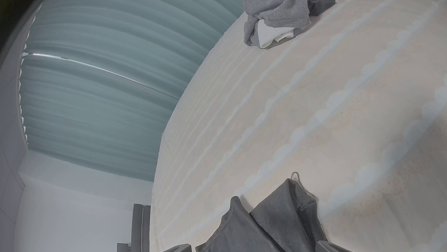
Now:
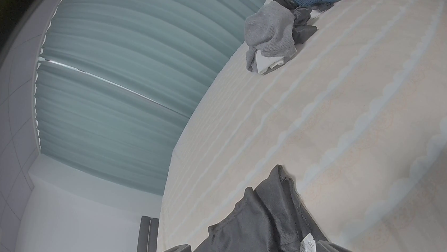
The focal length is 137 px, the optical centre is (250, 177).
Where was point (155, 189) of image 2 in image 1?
[146, 176]
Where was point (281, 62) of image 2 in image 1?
[291, 34]
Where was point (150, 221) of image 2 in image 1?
[142, 208]
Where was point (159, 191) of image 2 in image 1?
[150, 177]
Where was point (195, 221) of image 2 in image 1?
[186, 224]
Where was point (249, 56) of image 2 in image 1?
[248, 27]
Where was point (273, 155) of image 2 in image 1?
[286, 159]
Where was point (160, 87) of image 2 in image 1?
[147, 68]
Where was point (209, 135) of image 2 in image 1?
[199, 121]
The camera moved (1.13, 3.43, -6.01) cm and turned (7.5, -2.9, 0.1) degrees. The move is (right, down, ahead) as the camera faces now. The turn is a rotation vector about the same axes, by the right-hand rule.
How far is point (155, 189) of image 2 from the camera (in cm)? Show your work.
In image 1: (146, 176)
Lens distortion: too large to triangulate
Depth by eye ≈ 220.9 cm
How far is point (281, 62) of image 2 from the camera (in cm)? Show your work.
In image 1: (291, 34)
Lens distortion: too large to triangulate
Depth by eye ≈ 26.7 cm
